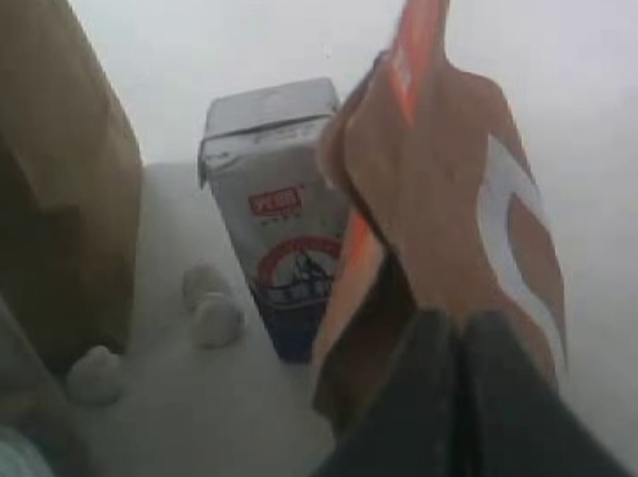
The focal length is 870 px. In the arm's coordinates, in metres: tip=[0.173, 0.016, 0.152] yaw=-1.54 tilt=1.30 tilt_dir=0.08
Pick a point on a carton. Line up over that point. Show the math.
Carton: at (282, 215)
Going straight down, the gripper lands: below the image
Error right in the image ≈ -0.071 m
Error up in the image ≈ 0.153 m
Image right, in the arm's axes = (cos(yaw), sin(yaw)) = (cos(-1.54), sin(-1.54)) = (0.031, -1.000)
Image up, in the arm's axes = (-sin(yaw), cos(yaw)) = (1.000, 0.031)
Move = error right * image right + error up * image up = -0.071 * (0.031, -1.000) + 0.153 * (1.000, 0.031) = (0.151, 0.076) m
Target = tip + move = (0.173, 0.016) + (0.151, 0.076) = (0.324, 0.092) m
Distance to move = sqrt(0.151^2 + 0.076^2) = 0.169 m
Lined up already (within 0.02 m)? 0.169 >= 0.02, so no
